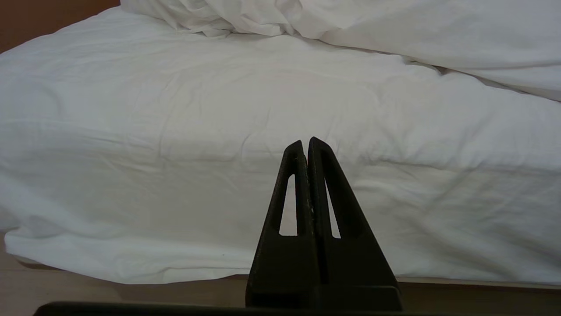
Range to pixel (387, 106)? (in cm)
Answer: Looks like 39.0 cm.
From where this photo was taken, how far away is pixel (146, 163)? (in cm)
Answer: Approximately 38.0 cm.
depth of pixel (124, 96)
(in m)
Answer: It's roughly 0.394 m from the lens.
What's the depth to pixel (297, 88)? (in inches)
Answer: Roughly 16.4 in.
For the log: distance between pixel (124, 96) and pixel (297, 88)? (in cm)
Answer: Somewhere around 24.2 cm.
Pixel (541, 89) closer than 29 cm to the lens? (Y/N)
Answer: N
